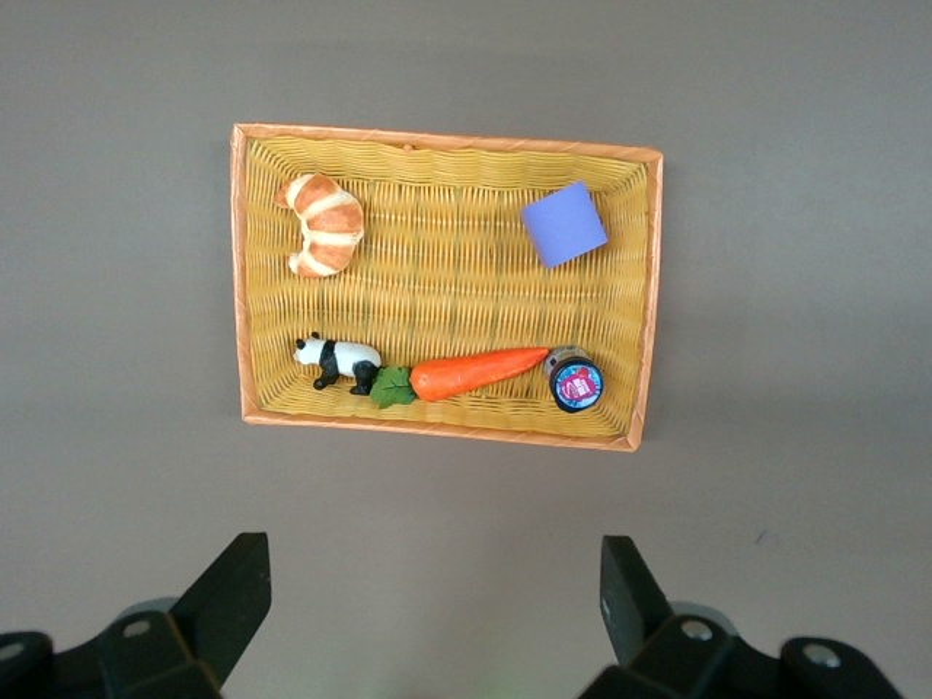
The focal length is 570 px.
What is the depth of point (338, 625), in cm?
66.2
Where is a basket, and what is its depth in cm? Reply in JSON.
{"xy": [444, 277], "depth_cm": 58.9}
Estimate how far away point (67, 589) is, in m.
0.664
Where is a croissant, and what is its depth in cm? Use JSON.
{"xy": [328, 211], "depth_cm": 53.4}
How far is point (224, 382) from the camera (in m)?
0.618
